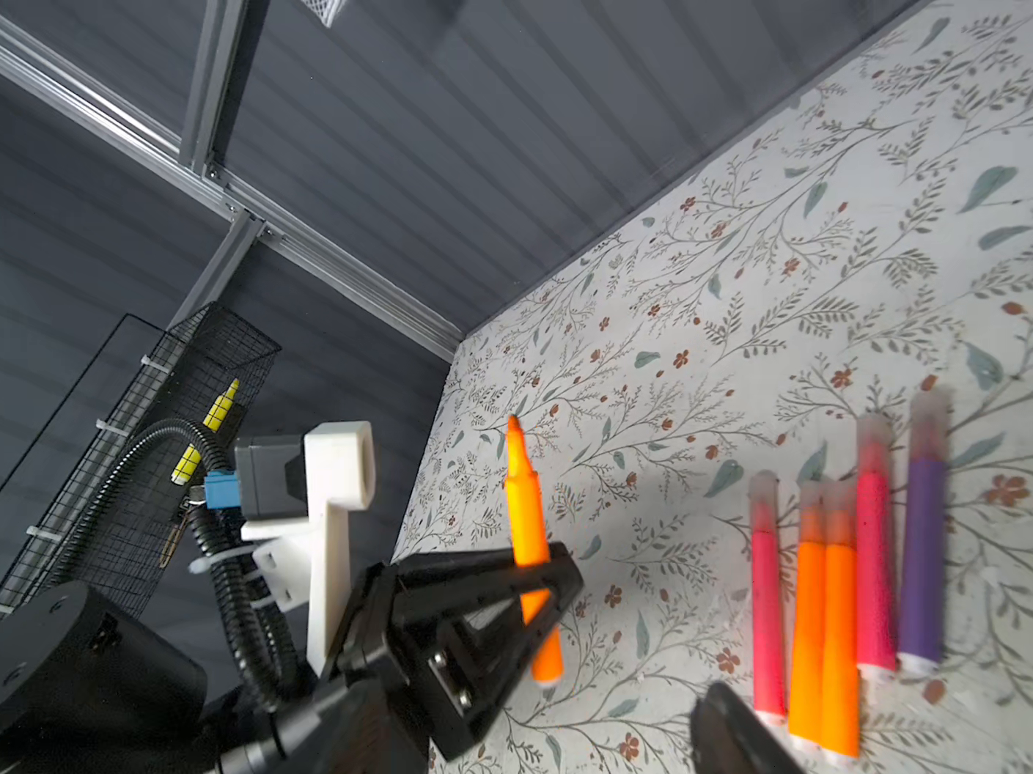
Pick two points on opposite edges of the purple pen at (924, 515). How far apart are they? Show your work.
Actual size ≈ 13.7 cm
Opposite edges: (919, 674), (928, 391)
Size in pixels = √((928 − 919)² + (674 − 391)²) = 283 px
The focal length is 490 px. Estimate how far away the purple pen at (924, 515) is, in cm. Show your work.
Distance from the camera = focal length × actual size / size in pixels = 490 × 13.7 / 283 = 23.7 cm
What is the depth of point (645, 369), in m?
0.470
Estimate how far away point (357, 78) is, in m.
0.582
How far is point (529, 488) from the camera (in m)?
0.212
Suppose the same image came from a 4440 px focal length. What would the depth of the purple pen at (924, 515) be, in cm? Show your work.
Distance from the camera = focal length × actual size / size in pixels = 4440 × 13.7 / 283 = 214.9 cm
